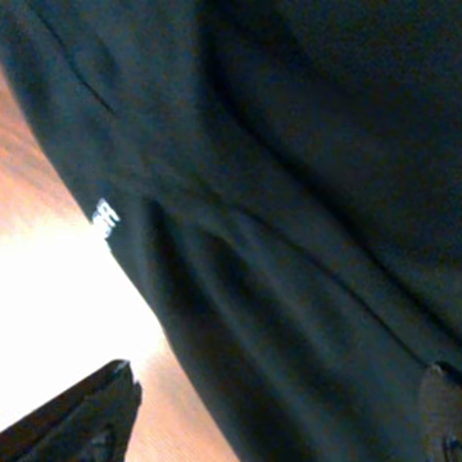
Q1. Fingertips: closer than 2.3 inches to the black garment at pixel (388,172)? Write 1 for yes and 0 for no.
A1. 0

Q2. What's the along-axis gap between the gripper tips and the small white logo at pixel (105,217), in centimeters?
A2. 14.0

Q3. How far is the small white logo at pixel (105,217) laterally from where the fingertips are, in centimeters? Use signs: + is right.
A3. -9.6

